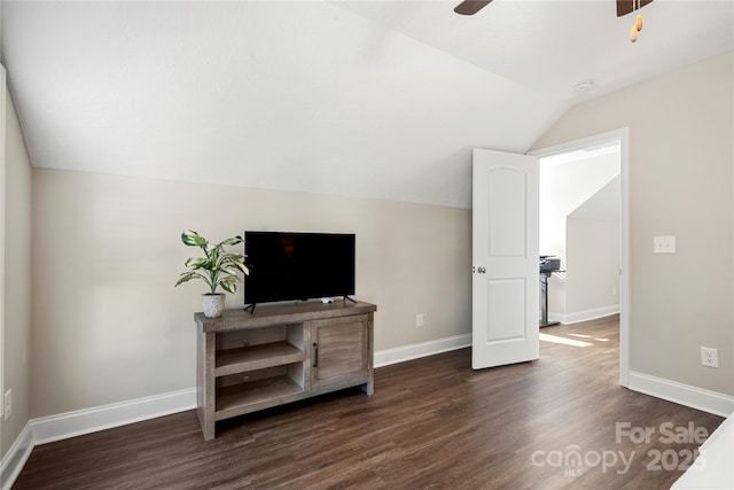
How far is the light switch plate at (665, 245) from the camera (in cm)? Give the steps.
Edges: (652, 244), (676, 244)
Actual span ≈ 17.7 cm
Span in the image = 676 - 652 = 24 px
Focal length ≈ 350 px
Depth = focal length · actual span / span in the image = 350 · 17.7 / 24 = 258.1 cm
